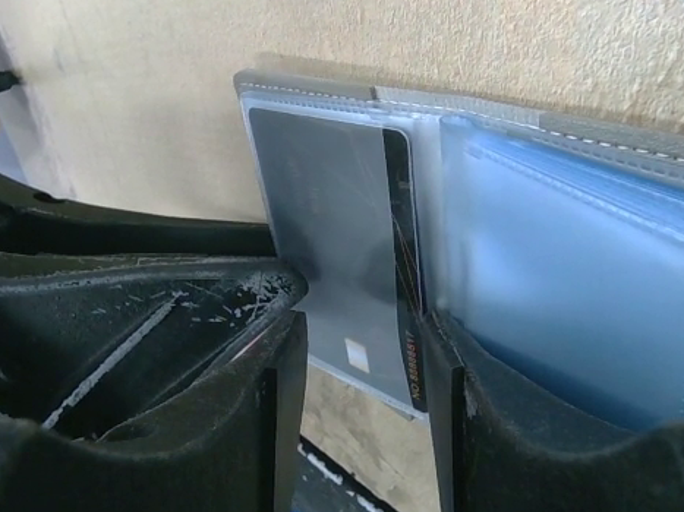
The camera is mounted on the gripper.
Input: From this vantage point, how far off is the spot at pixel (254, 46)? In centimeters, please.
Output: 17.2
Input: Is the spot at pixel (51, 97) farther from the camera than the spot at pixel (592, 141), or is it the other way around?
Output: spot at pixel (51, 97)
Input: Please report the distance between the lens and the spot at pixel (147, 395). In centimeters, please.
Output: 16.5
